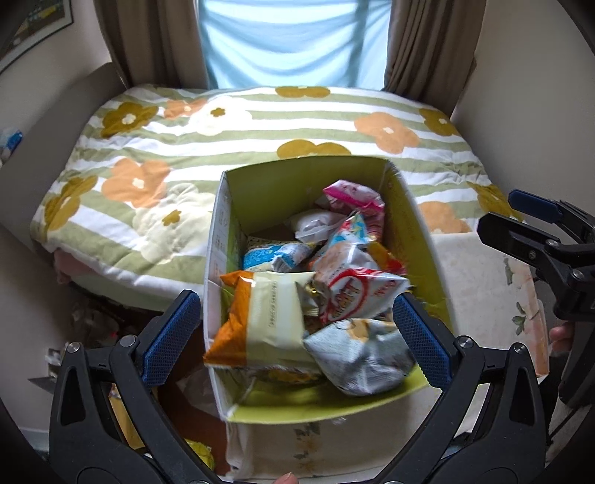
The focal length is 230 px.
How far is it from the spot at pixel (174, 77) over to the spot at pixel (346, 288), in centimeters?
149.5 cm
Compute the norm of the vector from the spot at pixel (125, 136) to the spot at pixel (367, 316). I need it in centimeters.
104.3 cm
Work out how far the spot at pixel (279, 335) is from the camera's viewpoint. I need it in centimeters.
16.7 cm
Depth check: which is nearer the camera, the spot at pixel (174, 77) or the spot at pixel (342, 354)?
The spot at pixel (342, 354)
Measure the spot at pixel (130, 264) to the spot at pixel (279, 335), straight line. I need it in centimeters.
52.2 cm
